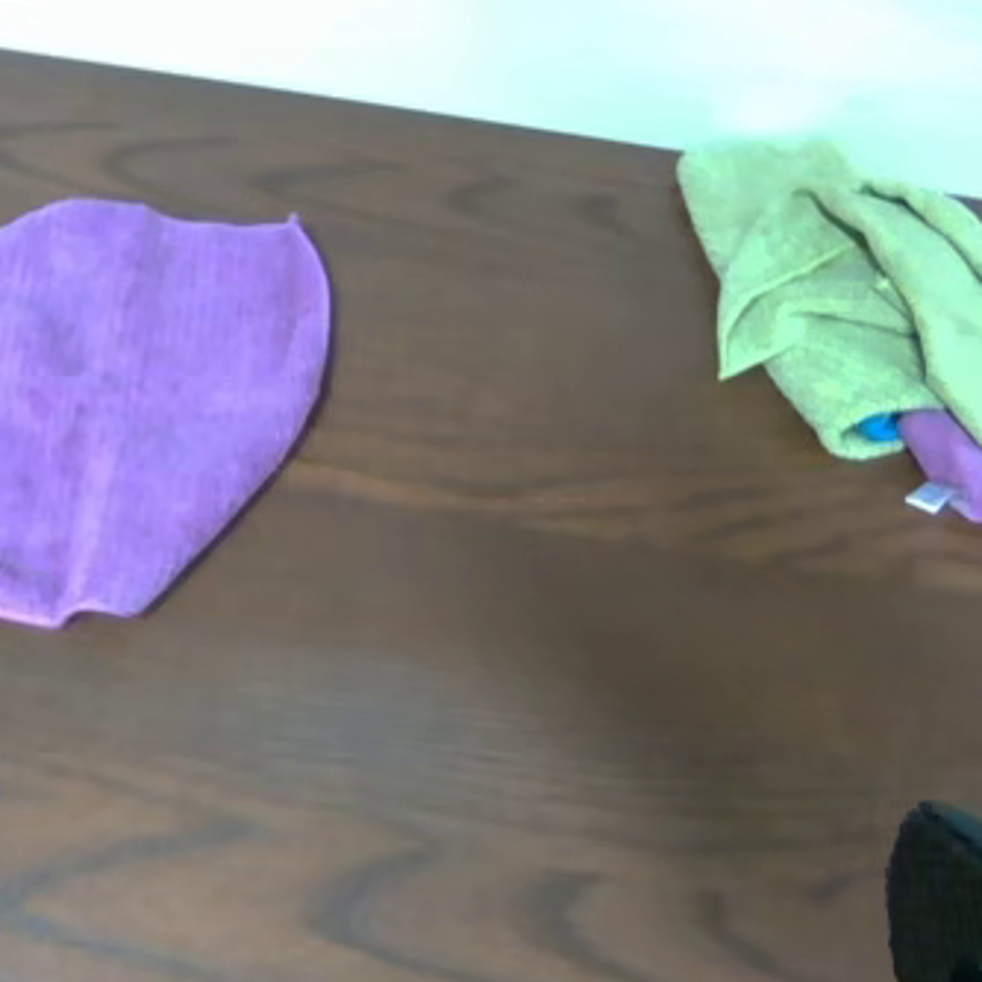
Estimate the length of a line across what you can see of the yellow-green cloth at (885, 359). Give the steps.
Real size ≈ 16.8 cm
Edges: (875, 454), (904, 185)
Apparent size = √((904 − 875)² + (454 − 185)²) = 271 px
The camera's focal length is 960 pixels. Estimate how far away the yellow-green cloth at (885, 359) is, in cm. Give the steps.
Depth = focal length × real size / apparent size = 960 × 16.8 / 271 = 59.5 cm
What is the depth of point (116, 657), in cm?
46.3
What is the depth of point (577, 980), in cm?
40.6
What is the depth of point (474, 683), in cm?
47.2
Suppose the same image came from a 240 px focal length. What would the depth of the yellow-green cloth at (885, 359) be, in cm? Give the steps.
Depth = focal length × real size / apparent size = 240 × 16.8 / 271 = 14.9 cm
